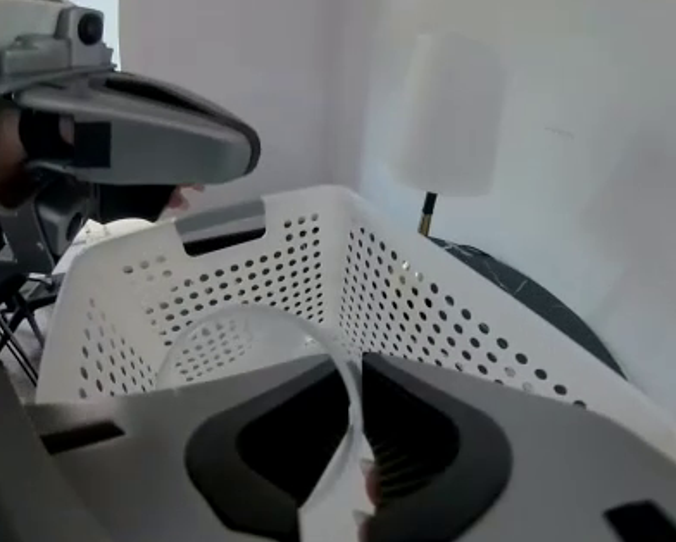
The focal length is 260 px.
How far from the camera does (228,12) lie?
32.99 inches

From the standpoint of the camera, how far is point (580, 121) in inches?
11.21

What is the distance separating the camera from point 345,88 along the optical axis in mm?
1026

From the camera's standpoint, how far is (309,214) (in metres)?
0.27

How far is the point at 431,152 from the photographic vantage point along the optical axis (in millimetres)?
265

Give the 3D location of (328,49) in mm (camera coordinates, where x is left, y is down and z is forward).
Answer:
(75, -1163, 1085)

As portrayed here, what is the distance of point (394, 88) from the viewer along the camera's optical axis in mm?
722

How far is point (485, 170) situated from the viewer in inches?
10.48

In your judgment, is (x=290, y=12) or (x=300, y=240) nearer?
(x=300, y=240)

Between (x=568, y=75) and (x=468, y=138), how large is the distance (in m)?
0.30

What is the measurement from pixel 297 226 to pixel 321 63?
4.515ft

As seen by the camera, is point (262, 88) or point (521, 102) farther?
point (262, 88)

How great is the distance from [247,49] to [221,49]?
0.422ft

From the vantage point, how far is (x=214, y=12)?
81.8 centimetres

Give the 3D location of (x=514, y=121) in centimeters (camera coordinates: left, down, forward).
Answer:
(-35.6, -29.3, 40.0)

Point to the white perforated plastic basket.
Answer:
(457,309)

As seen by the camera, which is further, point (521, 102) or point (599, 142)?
point (521, 102)

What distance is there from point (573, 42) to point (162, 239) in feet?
2.12
